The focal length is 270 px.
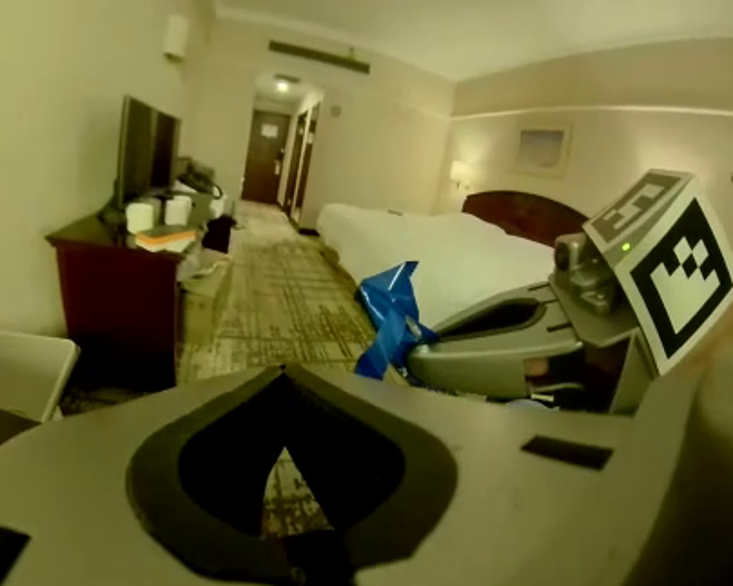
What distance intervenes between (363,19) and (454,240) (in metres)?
2.715

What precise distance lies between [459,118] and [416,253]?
3279mm

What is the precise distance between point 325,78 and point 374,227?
2431mm

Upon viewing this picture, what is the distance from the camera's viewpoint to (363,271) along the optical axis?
6.696ft

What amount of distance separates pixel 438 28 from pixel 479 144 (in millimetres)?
1651

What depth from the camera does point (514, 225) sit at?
3.197 m

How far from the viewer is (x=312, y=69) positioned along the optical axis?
2.745 meters

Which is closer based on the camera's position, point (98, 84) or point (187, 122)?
point (98, 84)

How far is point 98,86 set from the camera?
19.18 inches

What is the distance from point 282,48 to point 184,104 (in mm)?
1724

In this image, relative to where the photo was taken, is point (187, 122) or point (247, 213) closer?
point (187, 122)

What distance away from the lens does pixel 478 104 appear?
345.1 centimetres

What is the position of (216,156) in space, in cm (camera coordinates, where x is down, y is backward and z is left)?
(-159.3, -263.1, 173.3)

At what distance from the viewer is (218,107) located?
2.388 meters

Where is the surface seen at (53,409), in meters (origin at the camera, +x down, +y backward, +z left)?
(0.257, -0.286, 0.512)

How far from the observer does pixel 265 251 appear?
274.6cm

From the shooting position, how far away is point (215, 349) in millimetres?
1293

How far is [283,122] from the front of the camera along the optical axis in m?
4.111

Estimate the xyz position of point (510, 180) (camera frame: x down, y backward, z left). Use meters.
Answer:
(-1.271, -3.207, -1.843)

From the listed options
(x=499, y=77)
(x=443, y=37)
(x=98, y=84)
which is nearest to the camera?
(x=98, y=84)

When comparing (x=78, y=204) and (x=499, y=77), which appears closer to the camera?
(x=78, y=204)

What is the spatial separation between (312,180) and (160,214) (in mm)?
2851

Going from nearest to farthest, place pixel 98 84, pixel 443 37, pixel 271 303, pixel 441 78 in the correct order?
1. pixel 98 84
2. pixel 271 303
3. pixel 443 37
4. pixel 441 78
